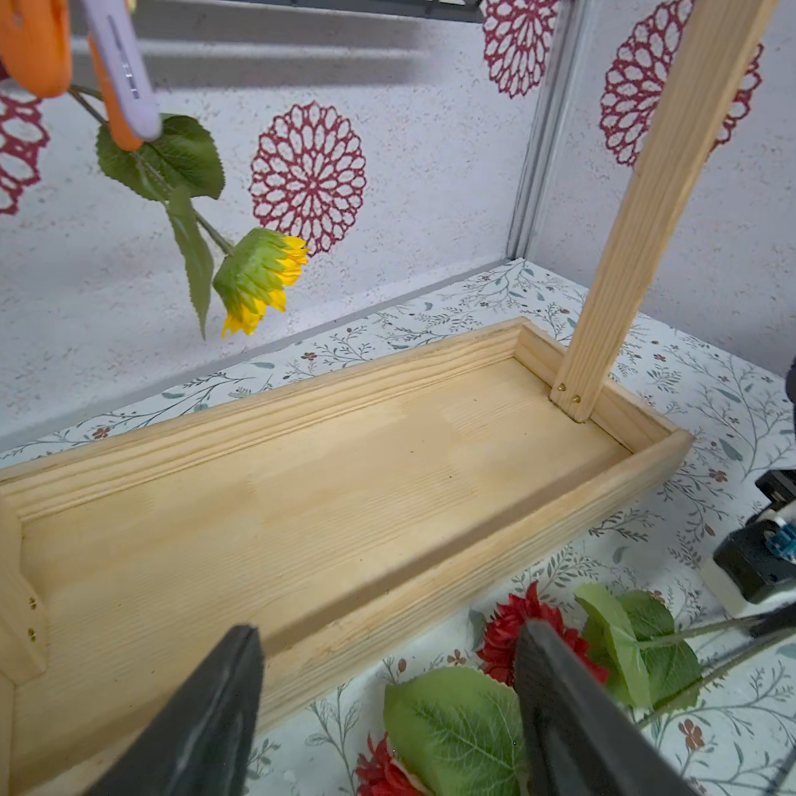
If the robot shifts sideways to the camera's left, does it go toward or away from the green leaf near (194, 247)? Toward
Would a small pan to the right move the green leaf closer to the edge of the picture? Yes
